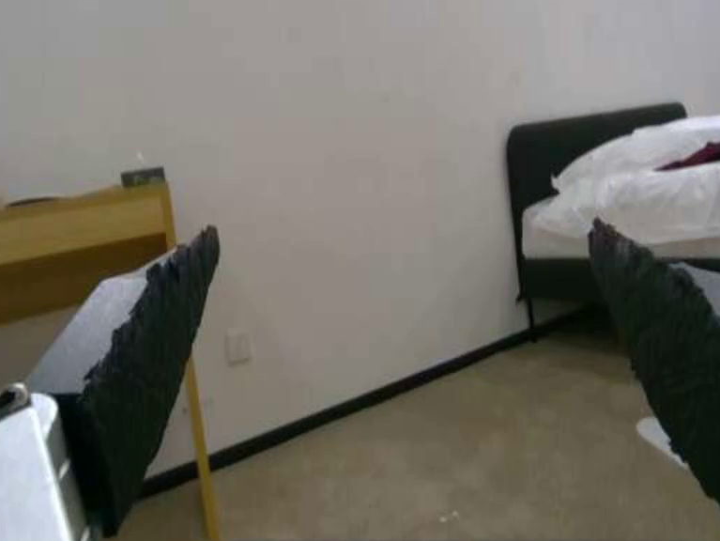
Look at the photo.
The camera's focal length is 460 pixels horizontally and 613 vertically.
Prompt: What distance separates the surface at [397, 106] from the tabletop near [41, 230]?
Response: Just about 1.32 m.

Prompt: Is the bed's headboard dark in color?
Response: Yes, the headboard is dark.

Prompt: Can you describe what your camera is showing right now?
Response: I see a room with a plain pale wall, a dark baseboard and a beige floor, with my two dark, rough-edged gripper fingers in the foreground. On the left is part of a light wooden desk with a small dark object on its corner. On the right is a bed with a dark headboard and white bedding or plastic on top of it.

